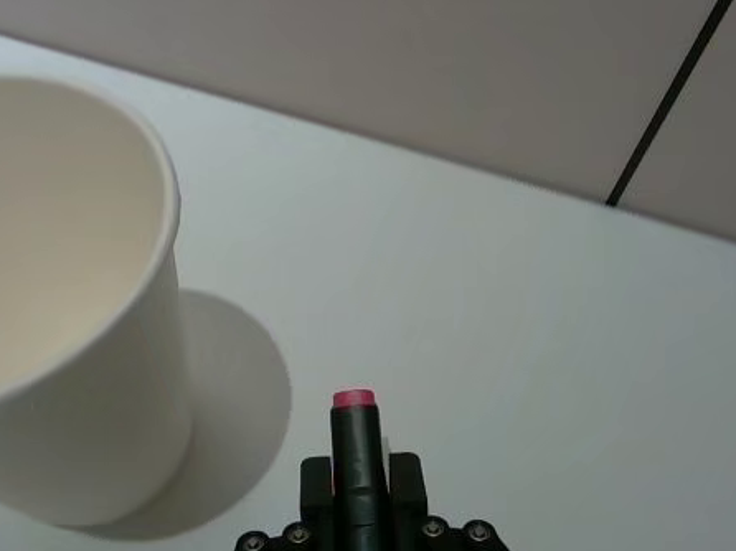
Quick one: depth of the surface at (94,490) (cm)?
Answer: Close to 17.0 centimeters.
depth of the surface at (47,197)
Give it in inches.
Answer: Maybe 7.0 inches.
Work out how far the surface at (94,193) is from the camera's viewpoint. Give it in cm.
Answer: 17.4 centimeters or so.
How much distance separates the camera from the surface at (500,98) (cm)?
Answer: Approximately 27.4 centimeters.
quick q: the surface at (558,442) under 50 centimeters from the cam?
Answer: yes
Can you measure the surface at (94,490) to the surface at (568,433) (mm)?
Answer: Around 159 millimeters.
